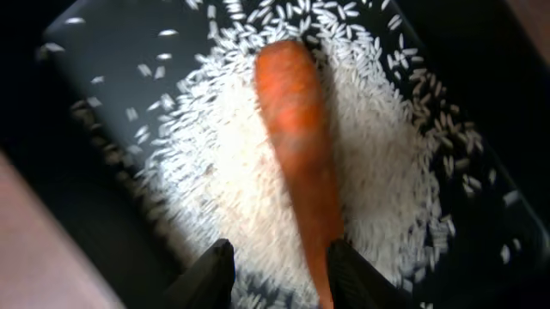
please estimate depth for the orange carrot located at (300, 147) 114 millimetres from the camera.
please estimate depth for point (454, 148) 136 millimetres from the camera.
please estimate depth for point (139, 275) 134 millimetres from the camera.
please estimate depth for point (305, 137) 114 millimetres from the camera.
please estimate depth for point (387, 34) 131 millimetres from the camera.
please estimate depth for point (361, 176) 140 millimetres from the camera.
